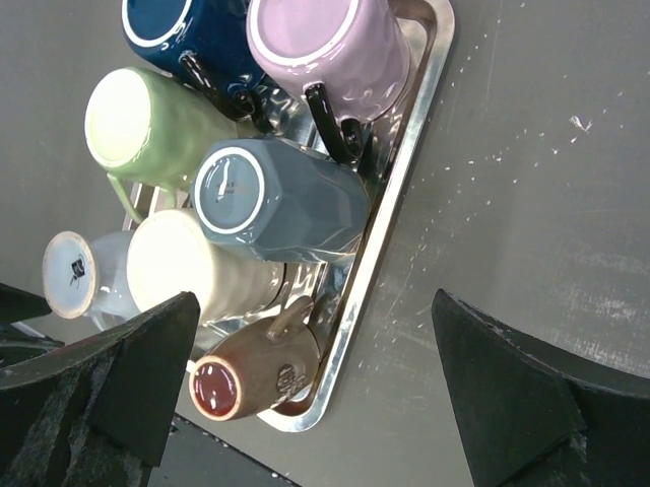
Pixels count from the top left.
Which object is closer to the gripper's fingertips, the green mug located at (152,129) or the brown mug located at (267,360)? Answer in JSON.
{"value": "brown mug"}
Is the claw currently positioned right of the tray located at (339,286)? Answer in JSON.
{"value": false}
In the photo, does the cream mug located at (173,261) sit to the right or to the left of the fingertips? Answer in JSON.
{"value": "left"}
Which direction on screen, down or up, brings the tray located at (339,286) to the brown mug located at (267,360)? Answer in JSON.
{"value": "down"}
